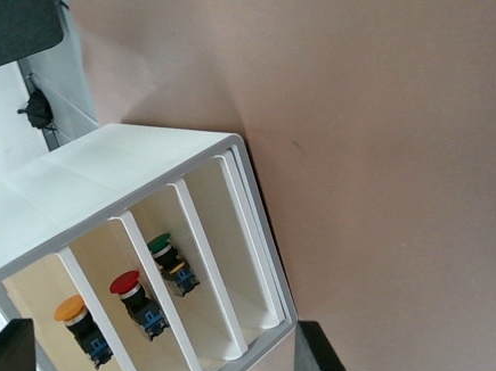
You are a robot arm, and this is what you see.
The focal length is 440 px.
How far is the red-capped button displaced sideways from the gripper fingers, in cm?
left: 6.5 centimeters
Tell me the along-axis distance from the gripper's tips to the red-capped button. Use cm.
33.1 centimeters
